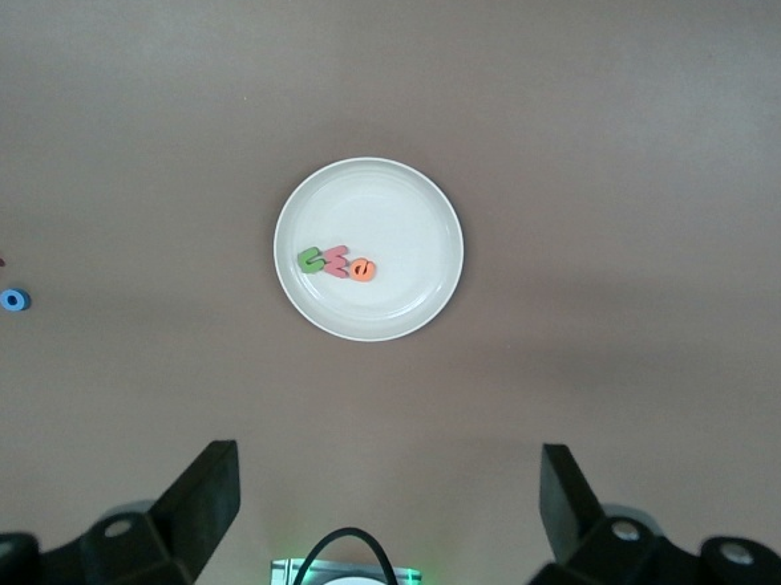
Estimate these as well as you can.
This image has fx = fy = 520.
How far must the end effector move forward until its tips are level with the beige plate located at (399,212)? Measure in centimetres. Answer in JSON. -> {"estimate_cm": 39.8}
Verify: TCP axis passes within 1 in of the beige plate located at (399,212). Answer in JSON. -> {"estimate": false}
